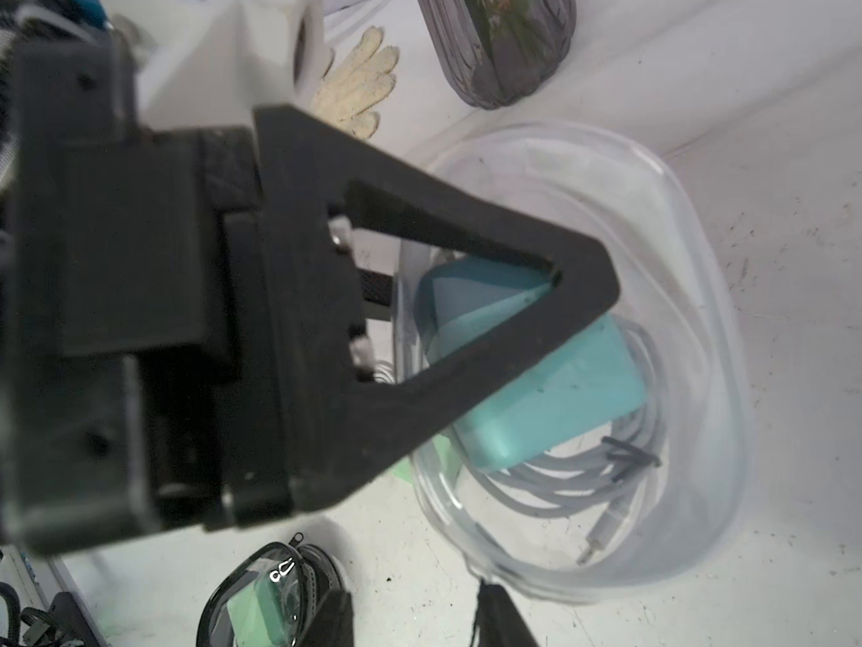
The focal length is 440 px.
I need to point straight at the teal-blue adapter located at (555, 393). How much left/right, how much up/down (centimeters)? Number only. Count right and down as positive.
+3.3, -3.7
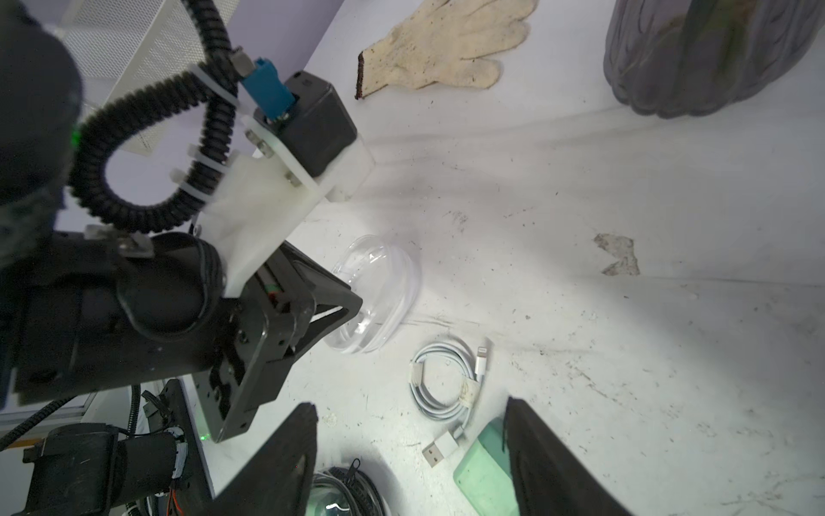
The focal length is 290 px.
I need to point straight at the cream knitted glove located at (450, 45). How much left/right, how much up/down (centimeters)? Number only. Positive means right and down.
+4.6, -13.7
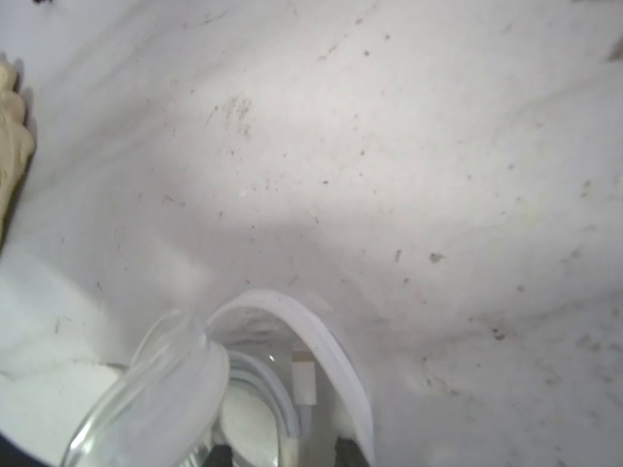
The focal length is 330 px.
I need to point straight at the case located at (346, 363). How much left/right, how much up/down (centimeters)? Number only. Use signs: + is right and down.
+2.1, -1.6
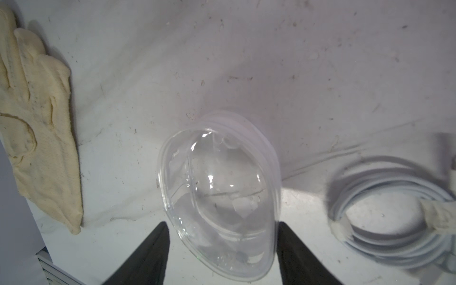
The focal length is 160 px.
I need to point straight at the cream fabric glove located at (36, 123). How much left/right, how much up/down (centimeters)? Number only. Use signs: + is right and down.
-21.5, -2.2
